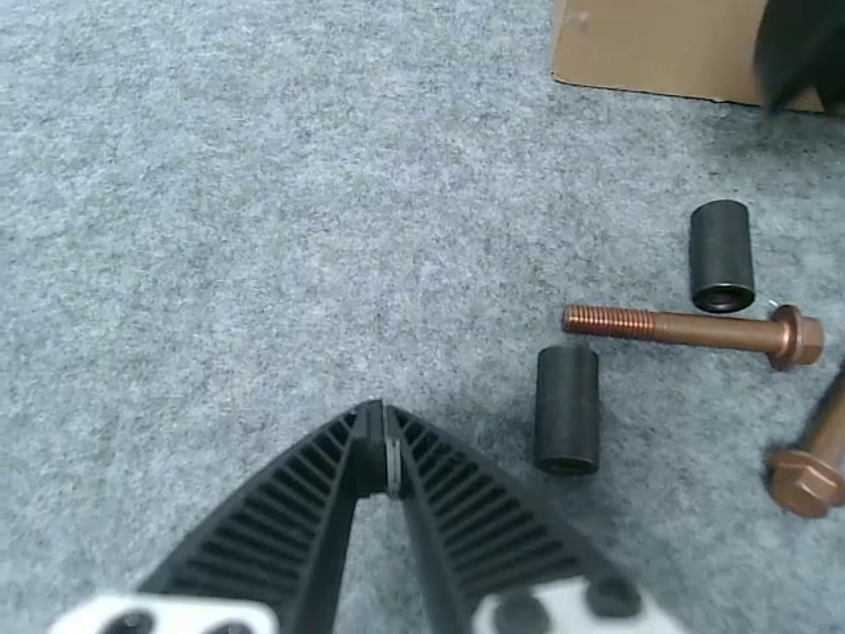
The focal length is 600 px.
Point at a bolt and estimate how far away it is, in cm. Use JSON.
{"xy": [688, 329], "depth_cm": 14.9}
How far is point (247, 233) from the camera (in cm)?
16.0
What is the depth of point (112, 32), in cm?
17.9
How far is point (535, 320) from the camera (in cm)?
15.6
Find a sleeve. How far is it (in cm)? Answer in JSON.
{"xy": [567, 410], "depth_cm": 13.8}
